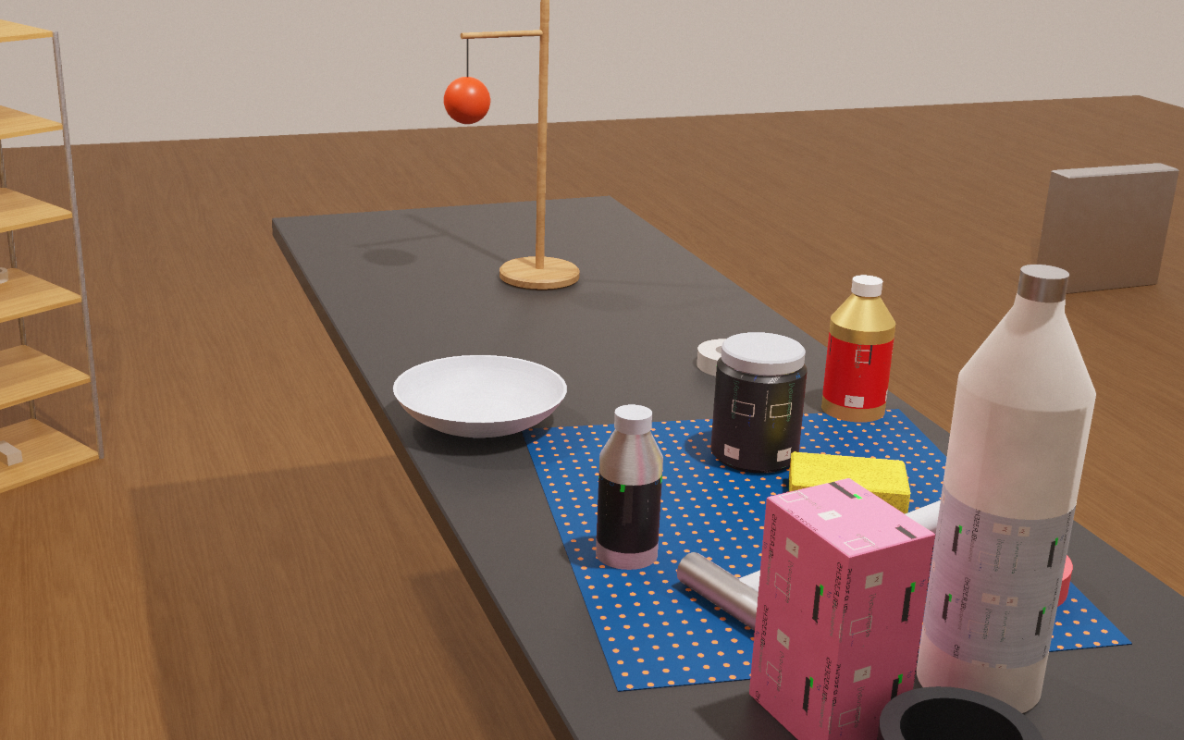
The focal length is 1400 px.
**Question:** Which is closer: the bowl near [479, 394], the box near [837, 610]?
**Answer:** Closer: the box

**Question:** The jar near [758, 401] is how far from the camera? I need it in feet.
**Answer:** 4.2 ft.

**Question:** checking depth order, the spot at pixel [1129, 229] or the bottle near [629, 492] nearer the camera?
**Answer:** The bottle near [629, 492] sits closer.

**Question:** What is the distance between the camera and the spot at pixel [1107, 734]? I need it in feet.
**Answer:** It's 3.1 ft away.

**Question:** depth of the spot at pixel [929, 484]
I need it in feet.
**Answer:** I'd estimate 4.3 ft.

